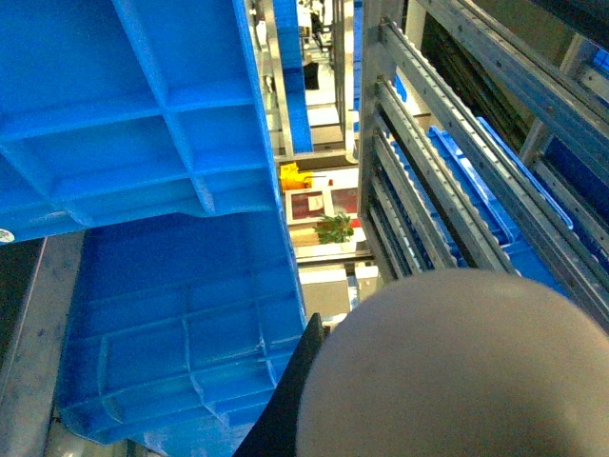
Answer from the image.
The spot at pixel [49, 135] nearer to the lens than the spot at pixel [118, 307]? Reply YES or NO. YES
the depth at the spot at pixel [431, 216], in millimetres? 898
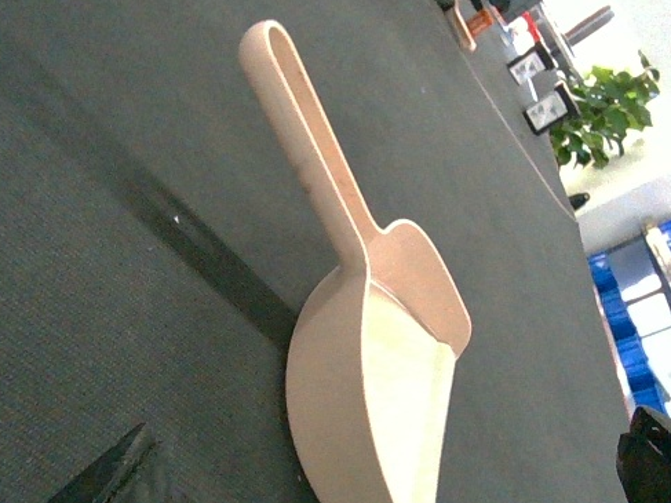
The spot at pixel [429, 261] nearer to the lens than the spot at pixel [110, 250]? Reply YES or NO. NO
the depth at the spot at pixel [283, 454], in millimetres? 278
